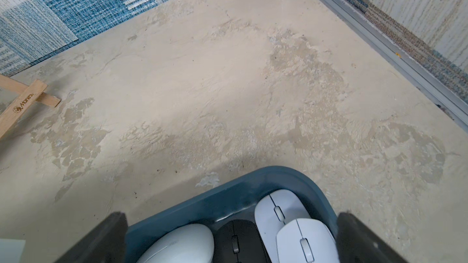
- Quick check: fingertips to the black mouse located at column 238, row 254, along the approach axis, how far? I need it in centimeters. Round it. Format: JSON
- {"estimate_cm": 8}
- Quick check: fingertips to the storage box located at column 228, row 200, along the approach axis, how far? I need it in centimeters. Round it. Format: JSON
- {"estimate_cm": 11}
